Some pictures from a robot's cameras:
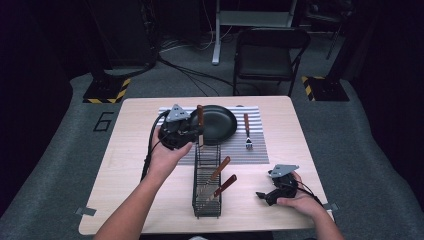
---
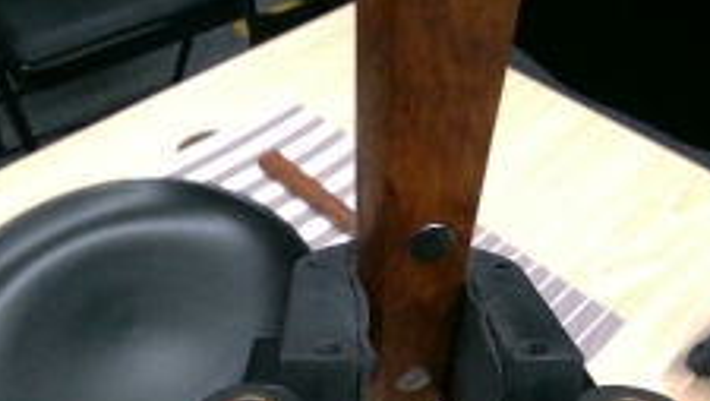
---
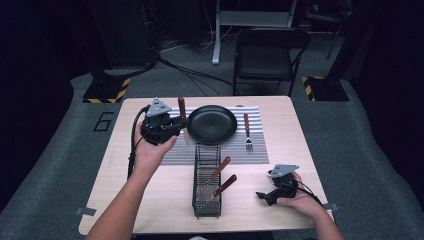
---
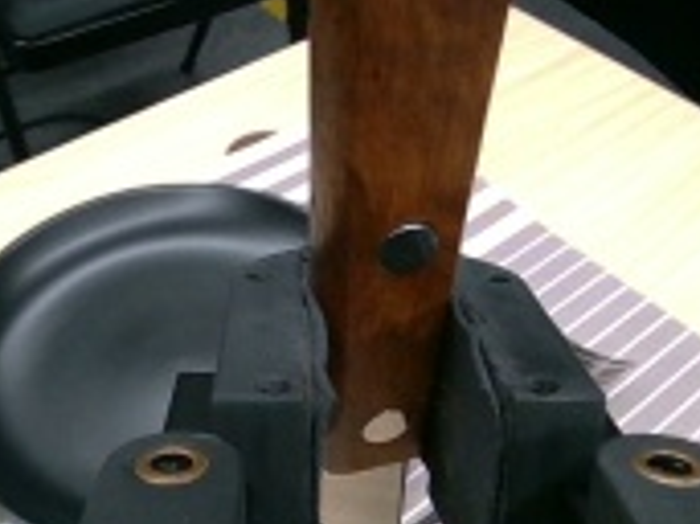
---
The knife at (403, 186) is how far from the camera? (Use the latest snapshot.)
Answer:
8.2 cm.
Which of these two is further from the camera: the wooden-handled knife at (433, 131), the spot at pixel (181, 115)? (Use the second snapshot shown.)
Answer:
The spot at pixel (181, 115).
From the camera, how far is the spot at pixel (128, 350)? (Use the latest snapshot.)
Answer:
40.9 cm.
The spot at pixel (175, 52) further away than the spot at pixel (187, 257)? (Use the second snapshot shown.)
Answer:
Yes.
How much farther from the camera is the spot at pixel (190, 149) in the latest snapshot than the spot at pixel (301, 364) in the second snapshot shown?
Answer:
45.7 cm.
